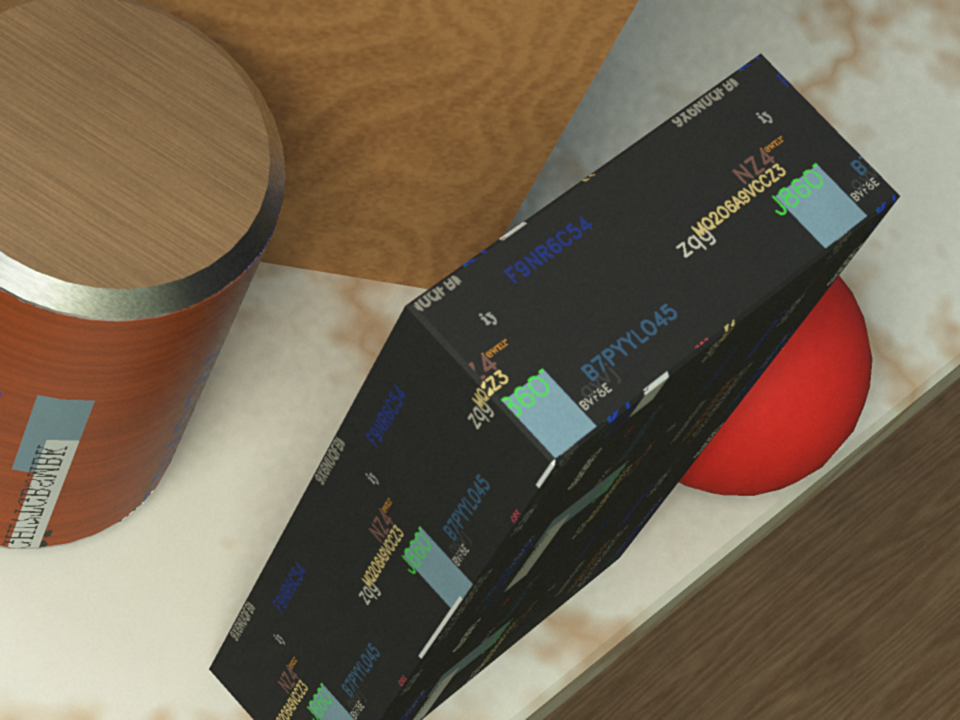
From where the picture was taken, the box at (549,405) is about 0.503 meters away.
The direct distance between the box at (549,405) and the spot at (598,681) works out to 1.164 meters.
The distance from the spot at (763,490) to the spot at (264,370) is 0.117 meters.
Between the spot at (264,370) and the spot at (598,681), the lens is nearest to the spot at (264,370).
Looking at the spot at (687,249) and the spot at (761,432), the one further back is the spot at (761,432).
As the crow flies, the spot at (721,158) to the spot at (761,432) is 0.130 meters.
The 3D distance between the spot at (465,621) and the spot at (687,249) comes to 0.092 meters.
Of the spot at (465,621) and the spot at (763,490), the more distant from the viewpoint is the spot at (763,490).
